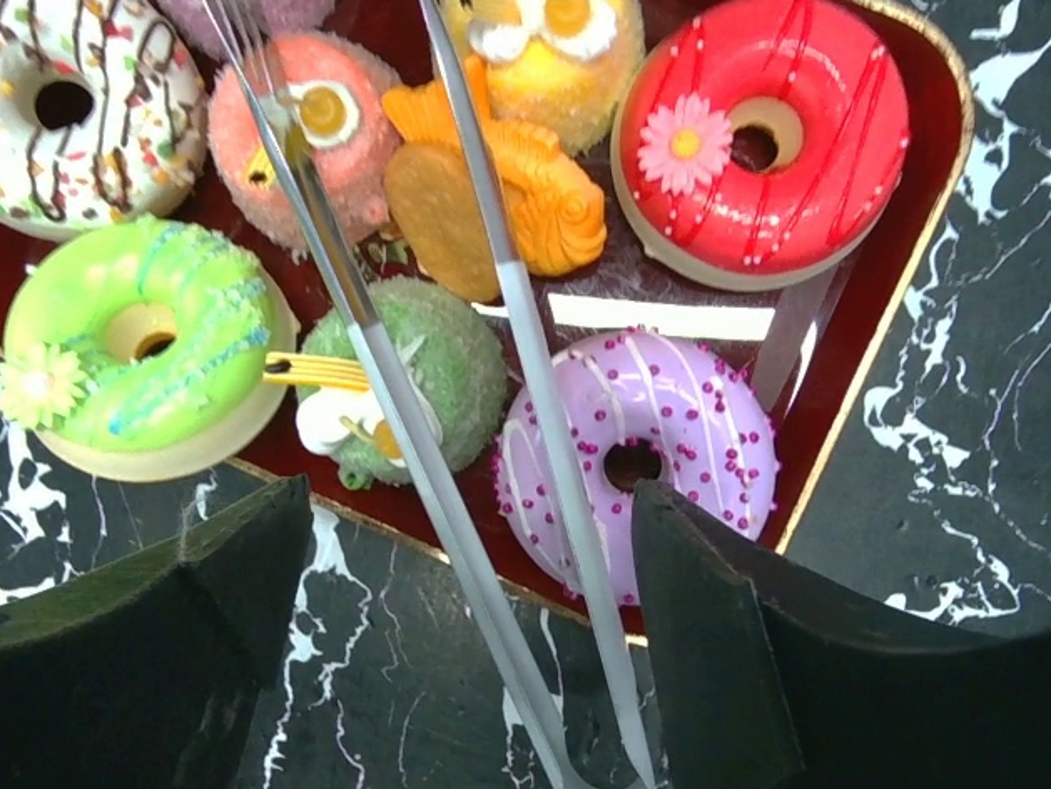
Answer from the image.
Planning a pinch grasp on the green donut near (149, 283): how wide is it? It measures about 6.2 cm.
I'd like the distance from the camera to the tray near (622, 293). I'd estimate 19.7 cm.
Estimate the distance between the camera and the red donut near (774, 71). It's roughly 16.1 cm from the lens.
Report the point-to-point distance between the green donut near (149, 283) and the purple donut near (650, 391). Close to 12.3 cm.
